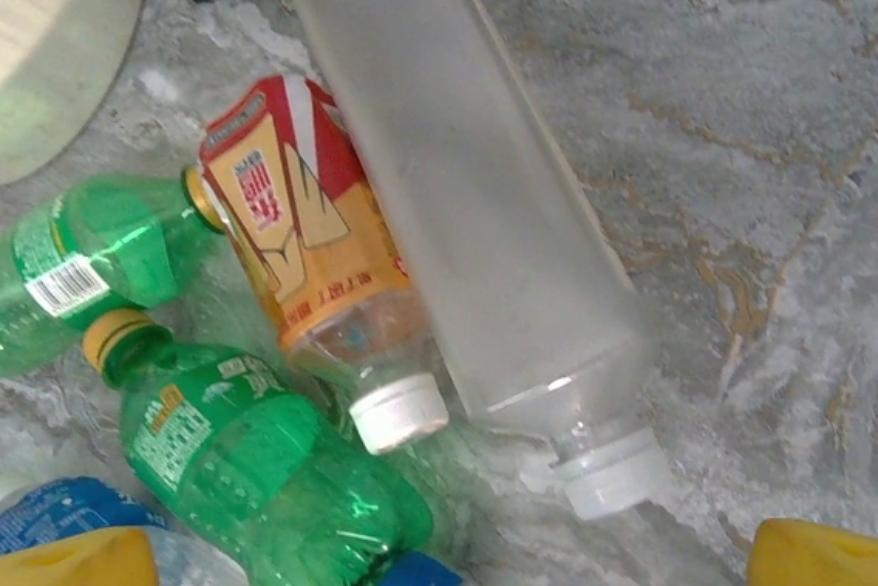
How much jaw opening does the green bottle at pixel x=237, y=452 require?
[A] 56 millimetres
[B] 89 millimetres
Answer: A
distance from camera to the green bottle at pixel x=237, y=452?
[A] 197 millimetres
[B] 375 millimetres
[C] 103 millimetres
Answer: A
